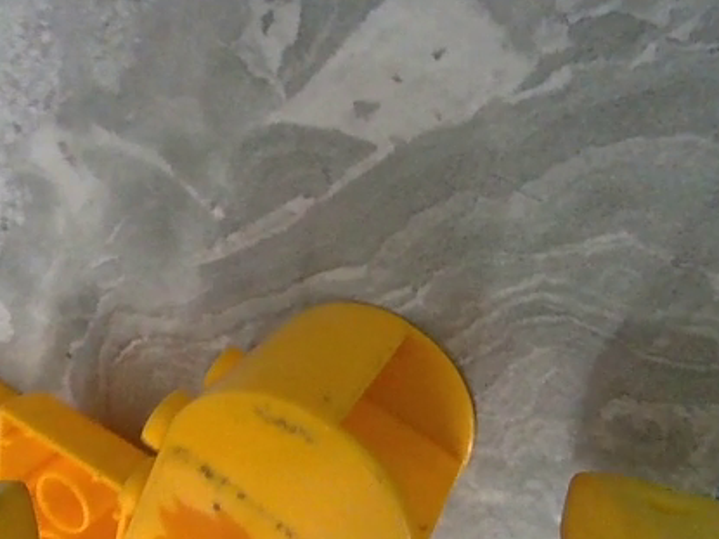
From the camera, how far is the point at (707, 23)?
Around 3.2 inches.
Along the viewing direction, how far away is the point at (475, 113)?
Around 3.7 inches.
What's the distance from my viewpoint to the point at (430, 45)?
Around 3.7 inches.
If you stretched a string from the point at (475, 113) straight to the point at (361, 453), how long would it be?
Around 1.9 inches.
What depth would a depth sensor at the camera report for the point at (203, 250)?
Around 4.7 inches.
